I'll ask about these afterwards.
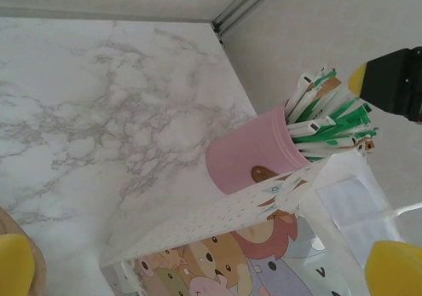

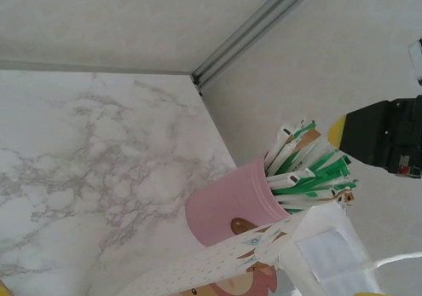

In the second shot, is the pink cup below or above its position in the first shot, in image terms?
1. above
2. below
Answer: 2.
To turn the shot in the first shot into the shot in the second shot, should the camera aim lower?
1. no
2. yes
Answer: 1.
